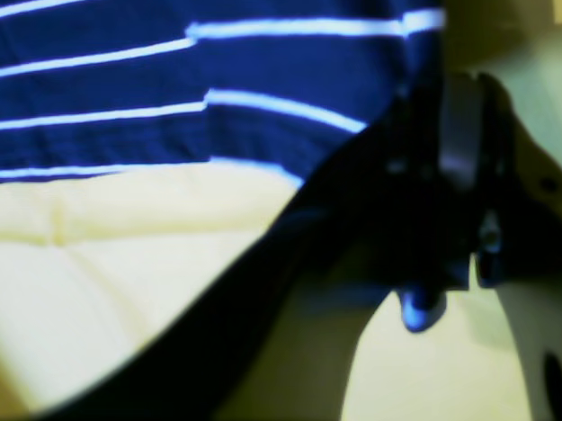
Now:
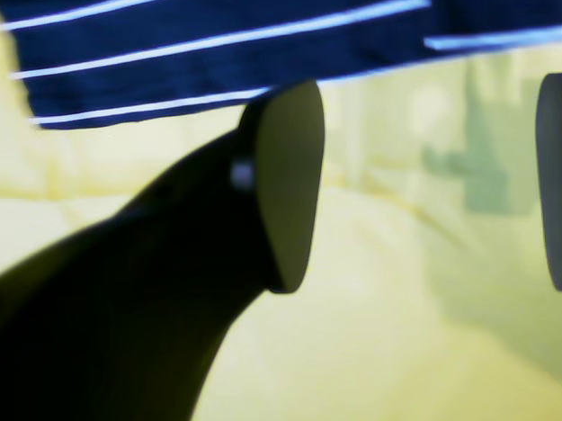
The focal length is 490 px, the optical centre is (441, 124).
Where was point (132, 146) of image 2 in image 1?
[129, 179]
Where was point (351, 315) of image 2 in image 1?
[390, 352]
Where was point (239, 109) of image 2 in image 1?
hidden
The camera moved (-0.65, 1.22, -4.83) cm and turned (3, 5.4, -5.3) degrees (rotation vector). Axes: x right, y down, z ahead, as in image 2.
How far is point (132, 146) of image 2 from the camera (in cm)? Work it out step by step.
Same point in image 1: (129, 179)
Lens distortion: small
Corrected for the turn = (129, 179) rotated by (-3, -5.4, 5.3) degrees = (52, 176)
Parallax in x = 52 − 132 = -80 px
Pixels from centre = 52 − 441 = -389 px
Depth = (focal length × move right − pixels from centre × move ahead) ÷ parallax = (490 × (-0.65) − (-389) × (-4.83)) ÷ (-80) = (-318.5 − 1878.87) ÷ (-80) = -2197.37 ÷ (-80) = 27.5 cm
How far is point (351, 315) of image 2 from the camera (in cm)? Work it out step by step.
Same point in image 1: (390, 352)
Lens distortion: small
Corrected for the turn = (390, 352) rotated by (-3, -5.4, 5.3) degrees = (318, 380)
Parallax in y = 380 − 315 = 65 px
Pixels from centre = 380 − 124 = 256 px
Depth = (focal length × move down − pixels from centre × move ahead) ÷ parallax = (490 × 1.22 − 256 × (-4.83)) ÷ 65 = (597.8 − (-1236.48)) ÷ 65 = 1834.28 ÷ 65 = 28.2 cm
